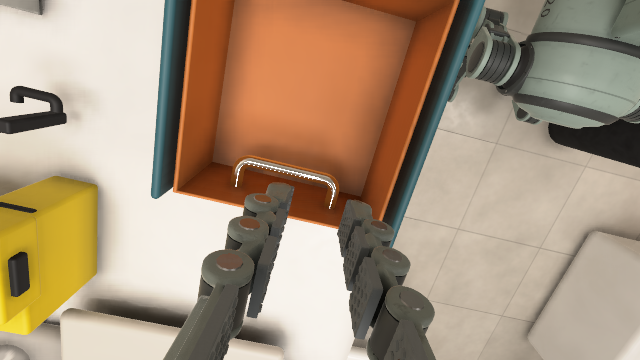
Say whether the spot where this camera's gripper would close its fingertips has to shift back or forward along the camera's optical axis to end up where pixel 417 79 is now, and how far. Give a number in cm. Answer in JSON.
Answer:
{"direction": "forward", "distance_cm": 11.7}

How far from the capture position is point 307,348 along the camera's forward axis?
474mm

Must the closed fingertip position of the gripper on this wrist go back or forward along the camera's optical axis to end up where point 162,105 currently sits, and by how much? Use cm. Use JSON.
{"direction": "forward", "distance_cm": 8.8}

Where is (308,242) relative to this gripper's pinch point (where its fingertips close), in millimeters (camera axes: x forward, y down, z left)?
(264, 62, 14)

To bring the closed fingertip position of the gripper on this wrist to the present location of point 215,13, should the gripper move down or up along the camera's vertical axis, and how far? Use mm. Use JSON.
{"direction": "up", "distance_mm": 168}

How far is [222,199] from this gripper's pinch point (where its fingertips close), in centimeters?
15.6

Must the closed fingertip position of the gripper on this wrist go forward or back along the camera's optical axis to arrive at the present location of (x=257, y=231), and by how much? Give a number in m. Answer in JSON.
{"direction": "back", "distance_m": 0.039}

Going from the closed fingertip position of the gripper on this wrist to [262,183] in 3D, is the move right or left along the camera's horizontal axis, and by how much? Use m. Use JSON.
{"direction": "left", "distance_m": 0.062}

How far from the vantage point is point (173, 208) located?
395 millimetres

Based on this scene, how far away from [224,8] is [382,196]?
22.9 centimetres

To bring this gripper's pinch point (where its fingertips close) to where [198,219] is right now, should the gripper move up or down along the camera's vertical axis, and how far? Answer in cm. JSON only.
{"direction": "down", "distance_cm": 2.9}

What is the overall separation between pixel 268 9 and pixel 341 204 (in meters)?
0.216

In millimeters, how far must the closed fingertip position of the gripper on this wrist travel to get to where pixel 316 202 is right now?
176

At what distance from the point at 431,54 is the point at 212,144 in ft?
0.796

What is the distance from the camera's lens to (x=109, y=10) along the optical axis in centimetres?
32.0

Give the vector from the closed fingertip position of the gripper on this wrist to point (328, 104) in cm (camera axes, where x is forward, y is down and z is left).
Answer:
(19.1, -10.8, -1.2)

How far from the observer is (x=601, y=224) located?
1.351m

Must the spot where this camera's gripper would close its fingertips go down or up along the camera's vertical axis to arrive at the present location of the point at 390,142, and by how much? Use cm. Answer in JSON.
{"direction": "up", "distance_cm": 6.0}

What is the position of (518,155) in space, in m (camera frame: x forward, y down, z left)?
(1.247, -0.101, -0.816)

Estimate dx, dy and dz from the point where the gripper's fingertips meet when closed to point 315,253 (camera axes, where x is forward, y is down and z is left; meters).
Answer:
(0.270, 0.078, 0.004)
